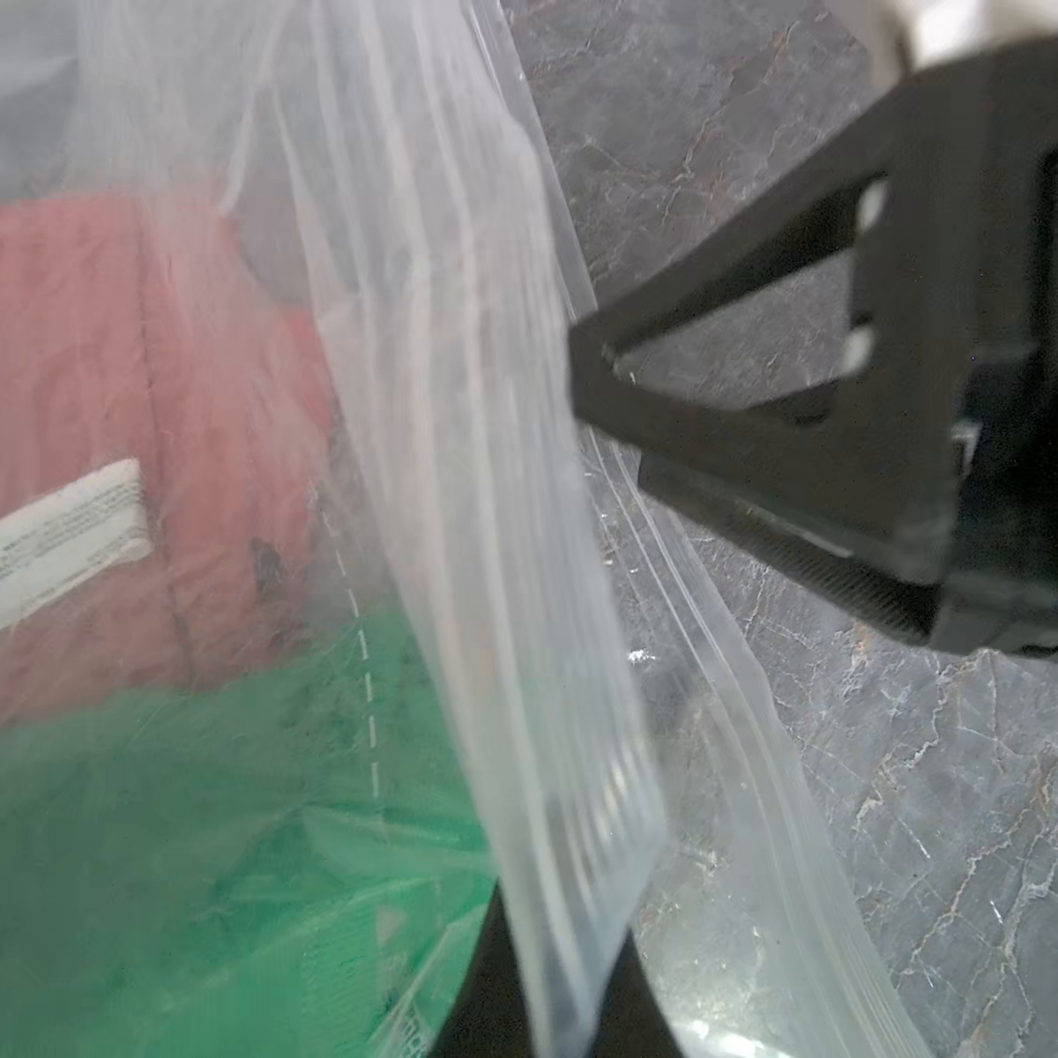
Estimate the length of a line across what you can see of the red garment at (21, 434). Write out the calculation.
True size ~ 17.1 cm
Opposite edges: (21, 204), (21, 718)
Size in pixels = 718 - 204 = 514 px
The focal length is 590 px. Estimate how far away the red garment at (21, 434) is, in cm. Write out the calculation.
Depth = focal length * true size / size in pixels = 590 * 17.1 / 514 = 19.6 cm
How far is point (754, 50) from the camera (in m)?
0.337
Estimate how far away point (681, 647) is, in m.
0.222
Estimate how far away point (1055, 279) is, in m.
0.067
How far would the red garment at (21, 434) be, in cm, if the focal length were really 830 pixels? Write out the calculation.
Depth = focal length * true size / size in pixels = 830 * 17.1 / 514 = 27.6 cm
